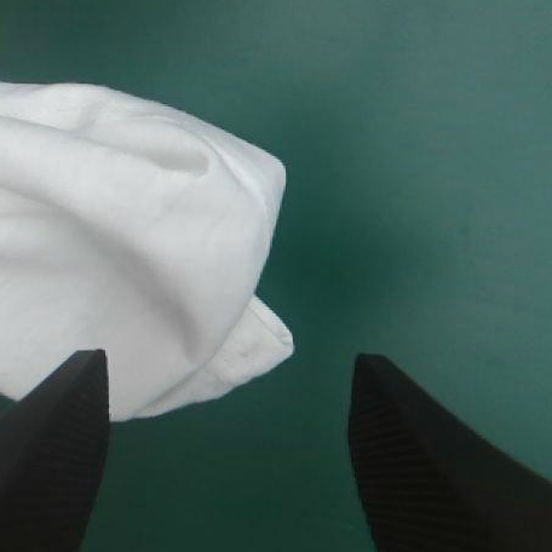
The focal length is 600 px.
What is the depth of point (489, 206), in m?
0.172
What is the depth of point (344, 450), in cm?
18.8
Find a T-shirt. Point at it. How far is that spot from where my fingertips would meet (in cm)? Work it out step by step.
Where the fingertips would meet: pixel (229, 395), depth ~ 12.2 cm
T-shirt: pixel (55, 230), depth ~ 16.2 cm
Forward = object depth - fingertip depth = 16.2 - 12.2 = 4.0 cm
Right of the fingertips ~ -4.7 cm
Down from the fingertips ~ -3.4 cm
Total distance = sqrt(forward**2 + right**2 + down**2) = sqrt(4.0**2 + (-4.7)**2 + (-3.4)**2) = 7.0 cm
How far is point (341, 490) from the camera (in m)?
0.190
